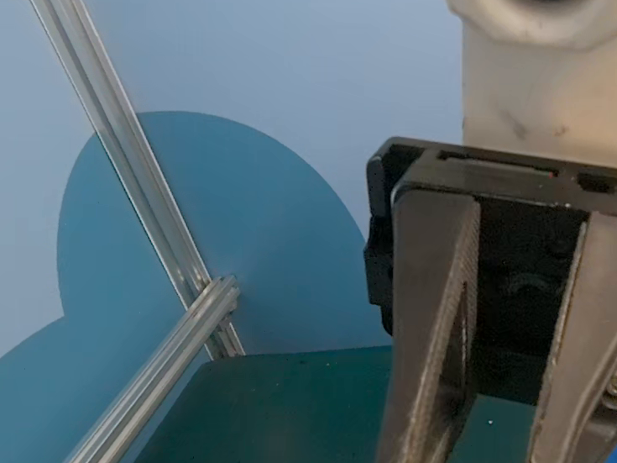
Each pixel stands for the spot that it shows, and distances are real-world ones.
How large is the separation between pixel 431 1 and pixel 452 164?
49.1 cm

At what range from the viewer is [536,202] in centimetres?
14.1

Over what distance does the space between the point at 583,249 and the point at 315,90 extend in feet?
1.915

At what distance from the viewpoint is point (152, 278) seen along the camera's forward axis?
2.657 feet

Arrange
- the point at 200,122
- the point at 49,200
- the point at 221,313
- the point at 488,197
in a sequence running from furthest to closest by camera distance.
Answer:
1. the point at 221,313
2. the point at 200,122
3. the point at 49,200
4. the point at 488,197

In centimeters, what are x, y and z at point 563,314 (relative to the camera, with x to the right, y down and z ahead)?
(5.8, 1.8, 12.0)

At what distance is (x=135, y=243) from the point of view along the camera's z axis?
0.794 m

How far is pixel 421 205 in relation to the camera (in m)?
0.154

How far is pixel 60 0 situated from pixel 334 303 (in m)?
0.429

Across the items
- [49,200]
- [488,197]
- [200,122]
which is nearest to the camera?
[488,197]

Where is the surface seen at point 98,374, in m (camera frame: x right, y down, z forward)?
(-0.217, 0.151, 0.719)

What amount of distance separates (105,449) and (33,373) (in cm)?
9.7

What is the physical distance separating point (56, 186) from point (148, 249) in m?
0.131

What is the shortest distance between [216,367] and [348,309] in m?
0.198

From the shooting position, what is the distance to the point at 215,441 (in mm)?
726

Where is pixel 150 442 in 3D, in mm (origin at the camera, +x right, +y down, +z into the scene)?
(-179, 242, 762)

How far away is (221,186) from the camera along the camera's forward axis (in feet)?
2.587

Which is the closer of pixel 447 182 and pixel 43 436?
pixel 447 182

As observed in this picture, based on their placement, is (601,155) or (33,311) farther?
(33,311)

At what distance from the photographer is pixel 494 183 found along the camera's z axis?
0.151 metres

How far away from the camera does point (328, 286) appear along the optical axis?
805 millimetres

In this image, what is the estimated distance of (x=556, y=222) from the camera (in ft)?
0.459

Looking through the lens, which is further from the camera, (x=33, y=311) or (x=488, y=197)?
(x=33, y=311)
